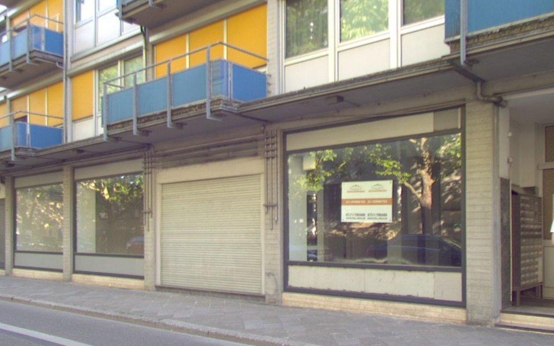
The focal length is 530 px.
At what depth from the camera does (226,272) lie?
11.3 m

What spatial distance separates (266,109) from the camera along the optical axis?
966 centimetres

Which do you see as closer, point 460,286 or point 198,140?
point 460,286

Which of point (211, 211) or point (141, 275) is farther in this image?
point (141, 275)

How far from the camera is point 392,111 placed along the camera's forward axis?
9.08 m

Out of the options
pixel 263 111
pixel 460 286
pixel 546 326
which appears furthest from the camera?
pixel 263 111

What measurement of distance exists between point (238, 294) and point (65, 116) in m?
8.38

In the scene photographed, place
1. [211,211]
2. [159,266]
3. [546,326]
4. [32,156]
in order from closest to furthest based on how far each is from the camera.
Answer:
[546,326]
[211,211]
[159,266]
[32,156]

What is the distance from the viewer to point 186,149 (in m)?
12.2

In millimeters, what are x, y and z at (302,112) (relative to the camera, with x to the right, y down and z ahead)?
(463, -1067, 9914)

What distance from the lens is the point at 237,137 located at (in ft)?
37.0

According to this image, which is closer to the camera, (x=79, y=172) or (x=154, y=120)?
(x=154, y=120)

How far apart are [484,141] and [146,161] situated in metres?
8.11

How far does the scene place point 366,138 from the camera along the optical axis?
9.42m

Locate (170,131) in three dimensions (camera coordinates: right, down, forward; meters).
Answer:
(-2.26, -0.86, 11.33)

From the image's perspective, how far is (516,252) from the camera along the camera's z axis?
8279 millimetres

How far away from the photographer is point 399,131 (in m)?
9.04

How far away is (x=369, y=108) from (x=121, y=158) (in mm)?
7474

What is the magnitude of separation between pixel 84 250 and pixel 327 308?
29.6 ft

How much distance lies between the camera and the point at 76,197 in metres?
15.6

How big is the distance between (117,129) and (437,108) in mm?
6816

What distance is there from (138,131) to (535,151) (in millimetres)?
7704

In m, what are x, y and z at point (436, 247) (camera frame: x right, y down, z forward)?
(4.86, 2.22, 16.34)
